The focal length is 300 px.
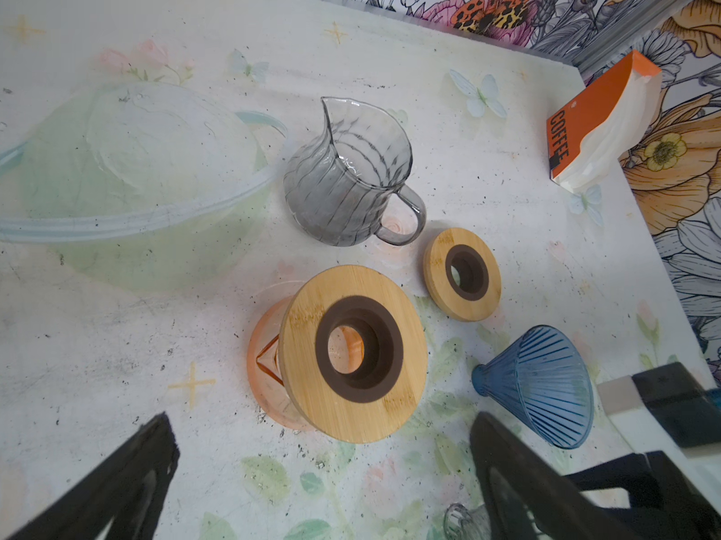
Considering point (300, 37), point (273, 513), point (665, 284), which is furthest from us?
point (665, 284)

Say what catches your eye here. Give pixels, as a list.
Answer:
- grey glass pitcher [347,187]
- loose wooden ring [433,276]

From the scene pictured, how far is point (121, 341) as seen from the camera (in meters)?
0.211

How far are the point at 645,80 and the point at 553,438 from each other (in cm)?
47.9

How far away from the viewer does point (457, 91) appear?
484mm

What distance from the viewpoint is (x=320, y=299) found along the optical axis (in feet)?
0.612

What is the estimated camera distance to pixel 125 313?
0.216 m

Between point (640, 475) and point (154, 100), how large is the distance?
0.483 m

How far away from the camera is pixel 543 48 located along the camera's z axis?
67.8cm

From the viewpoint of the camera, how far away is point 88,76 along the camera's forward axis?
24.2cm

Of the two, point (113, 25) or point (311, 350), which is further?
point (113, 25)

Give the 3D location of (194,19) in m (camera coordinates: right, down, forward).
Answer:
(-0.183, -0.258, 0.306)

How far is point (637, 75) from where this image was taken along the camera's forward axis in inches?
18.17

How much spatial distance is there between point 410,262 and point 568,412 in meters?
0.194

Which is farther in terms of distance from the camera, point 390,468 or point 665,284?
point 665,284

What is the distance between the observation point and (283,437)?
249mm

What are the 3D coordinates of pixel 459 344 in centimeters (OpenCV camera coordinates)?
(10.8, 7.8, 35.9)

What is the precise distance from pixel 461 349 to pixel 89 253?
14.36 inches
